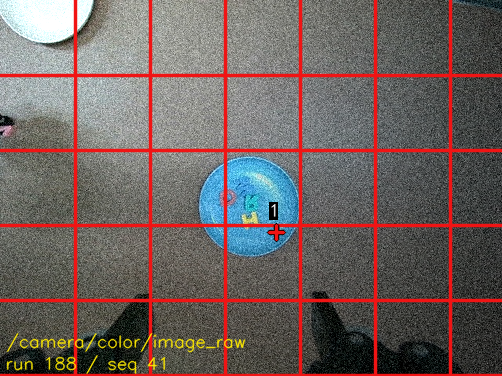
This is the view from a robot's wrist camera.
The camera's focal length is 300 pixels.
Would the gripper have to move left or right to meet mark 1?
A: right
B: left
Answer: A: right
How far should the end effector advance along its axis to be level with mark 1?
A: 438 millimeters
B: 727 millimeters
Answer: A: 438 millimeters
